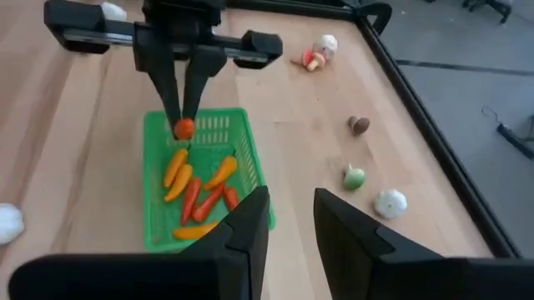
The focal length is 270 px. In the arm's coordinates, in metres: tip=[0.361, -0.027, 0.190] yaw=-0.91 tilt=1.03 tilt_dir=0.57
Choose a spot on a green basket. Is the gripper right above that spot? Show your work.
Green basket: pixel (223, 137)
Where the gripper would land: (249, 293)
Offset right in the image ≈ -0.043 m
Offset up in the image ≈ 0.174 m
Image right, in the arm's axes = (cos(yaw), sin(yaw)) = (cos(-0.91), sin(-0.91)) = (0.614, -0.790)
Image up, in the arm's axes = (-sin(yaw), cos(yaw)) = (0.790, 0.614)
Move = offset right × image right + offset up × image up = -0.043 × (0.614, -0.790) + 0.174 × (0.790, 0.614) = (0.111, 0.141) m
Goal = tip + move = (0.361, -0.027) + (0.111, 0.141) = (0.472, 0.114) m
Distance to move = √(0.111² + 0.141²) = 0.179 m
Lined up (within 0.02 m)? 0.179 ≥ 0.02, so no
